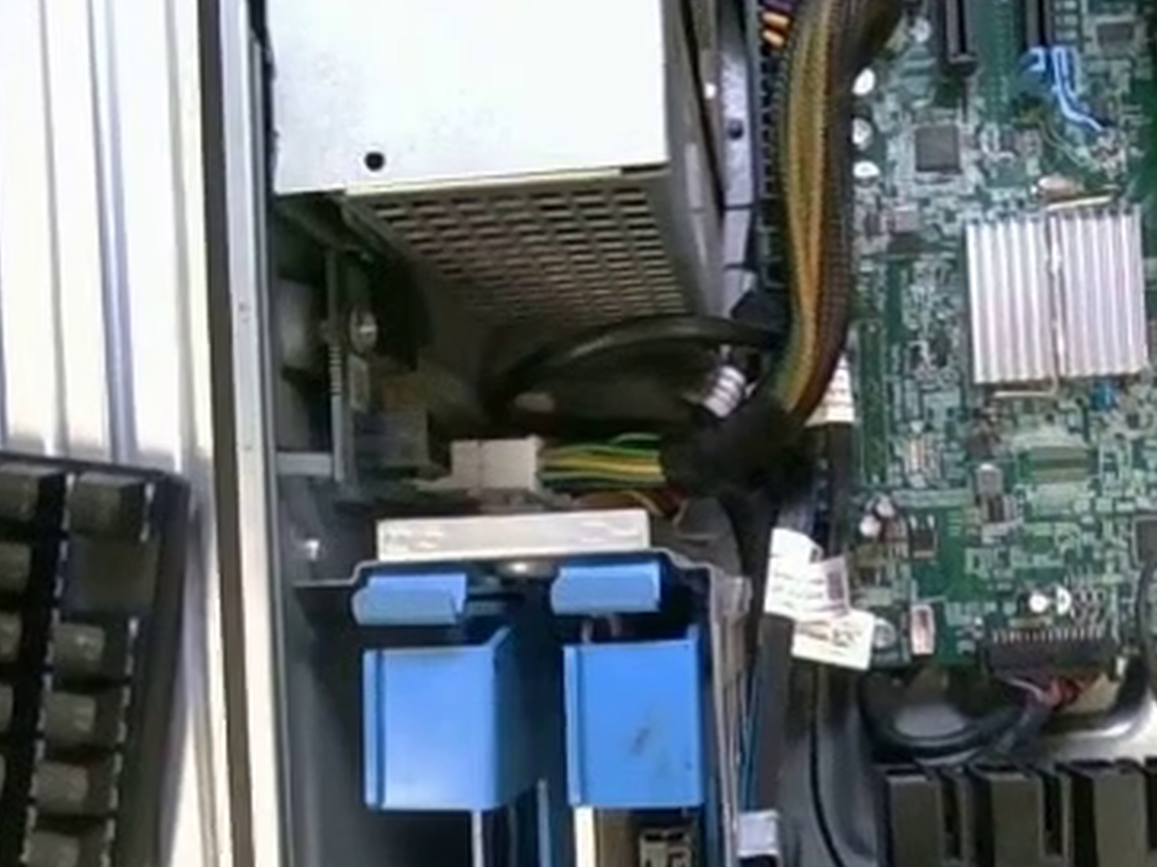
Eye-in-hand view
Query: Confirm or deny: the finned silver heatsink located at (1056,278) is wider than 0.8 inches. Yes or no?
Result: yes
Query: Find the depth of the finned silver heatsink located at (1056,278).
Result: approx. 322 millimetres
